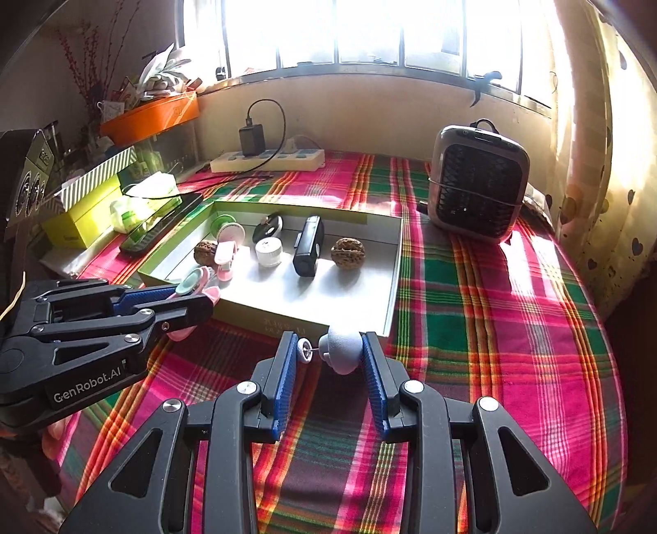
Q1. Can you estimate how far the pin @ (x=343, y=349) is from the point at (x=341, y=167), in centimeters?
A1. Approx. 43.3 centimeters.

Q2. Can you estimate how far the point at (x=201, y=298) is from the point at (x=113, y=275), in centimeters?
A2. Approx. 25.1 centimeters.

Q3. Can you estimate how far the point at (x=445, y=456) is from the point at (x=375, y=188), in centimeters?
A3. Approx. 38.7 centimeters.

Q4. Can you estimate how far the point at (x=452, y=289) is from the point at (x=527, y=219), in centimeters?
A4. Approx. 27.1 centimeters.

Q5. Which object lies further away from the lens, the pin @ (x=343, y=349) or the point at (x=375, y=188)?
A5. The point at (x=375, y=188).

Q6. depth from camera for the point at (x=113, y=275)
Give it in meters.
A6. Approx. 0.255 meters.

